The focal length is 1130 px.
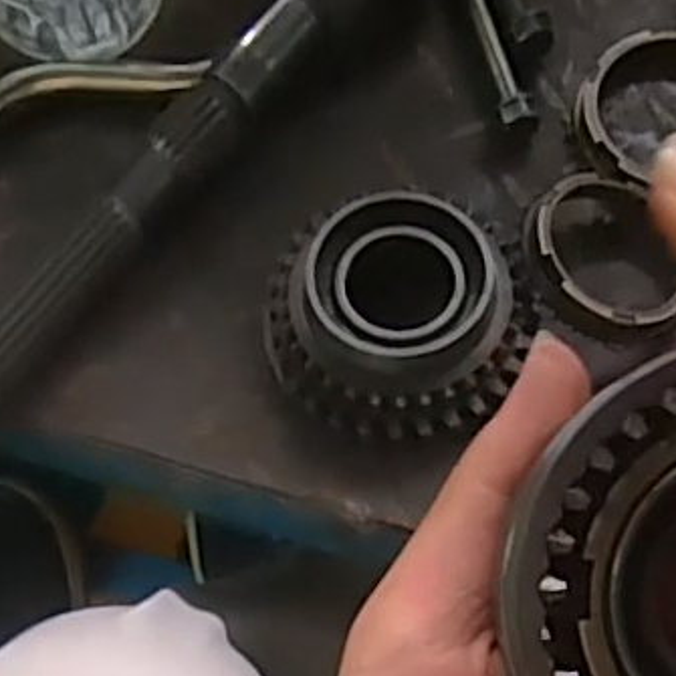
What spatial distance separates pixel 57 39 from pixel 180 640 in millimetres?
195

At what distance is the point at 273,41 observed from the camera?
0.350 m

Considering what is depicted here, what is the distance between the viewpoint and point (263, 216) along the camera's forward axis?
345mm

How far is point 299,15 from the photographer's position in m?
0.353

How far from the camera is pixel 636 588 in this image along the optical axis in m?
0.177

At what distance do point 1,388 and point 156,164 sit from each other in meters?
0.078

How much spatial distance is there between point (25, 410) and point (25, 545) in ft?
1.548

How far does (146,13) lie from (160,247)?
90 millimetres

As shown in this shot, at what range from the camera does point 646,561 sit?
0.177 meters

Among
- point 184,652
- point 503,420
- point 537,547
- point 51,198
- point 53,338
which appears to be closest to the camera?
point 537,547

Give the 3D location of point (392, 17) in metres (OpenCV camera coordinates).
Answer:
(0.018, -0.100, 0.366)

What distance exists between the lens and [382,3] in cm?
36.3

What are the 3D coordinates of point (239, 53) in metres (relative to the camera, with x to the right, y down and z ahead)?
(-0.028, -0.083, 0.347)

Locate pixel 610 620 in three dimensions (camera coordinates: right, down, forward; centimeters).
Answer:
(4.2, 4.3, 16.8)

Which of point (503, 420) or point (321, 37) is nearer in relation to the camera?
point (503, 420)

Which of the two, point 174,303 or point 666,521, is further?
point 174,303

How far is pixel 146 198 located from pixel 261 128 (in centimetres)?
4.0

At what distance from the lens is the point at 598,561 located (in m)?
0.170

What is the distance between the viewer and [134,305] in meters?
0.337

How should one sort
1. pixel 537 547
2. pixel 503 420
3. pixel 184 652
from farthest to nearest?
1. pixel 184 652
2. pixel 503 420
3. pixel 537 547

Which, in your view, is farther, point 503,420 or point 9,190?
point 9,190

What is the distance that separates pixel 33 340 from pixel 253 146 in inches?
3.37

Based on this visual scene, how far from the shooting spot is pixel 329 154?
353 mm
